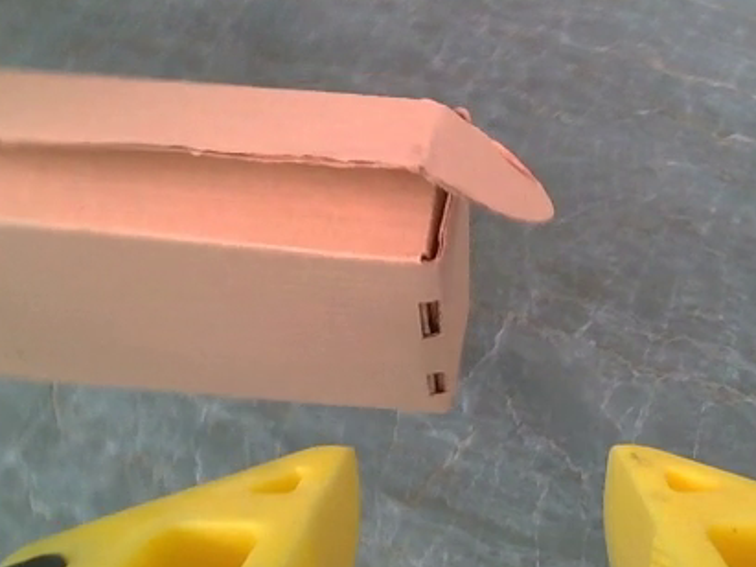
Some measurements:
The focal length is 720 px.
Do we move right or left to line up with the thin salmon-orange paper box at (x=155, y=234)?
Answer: Compared with the jaws, the thin salmon-orange paper box at (x=155, y=234) is off to the left.
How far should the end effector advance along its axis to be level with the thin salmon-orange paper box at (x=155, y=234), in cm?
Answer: Looking down the gripper's axis, the fingertips are behind the thin salmon-orange paper box at (x=155, y=234) by 5.9 centimetres.
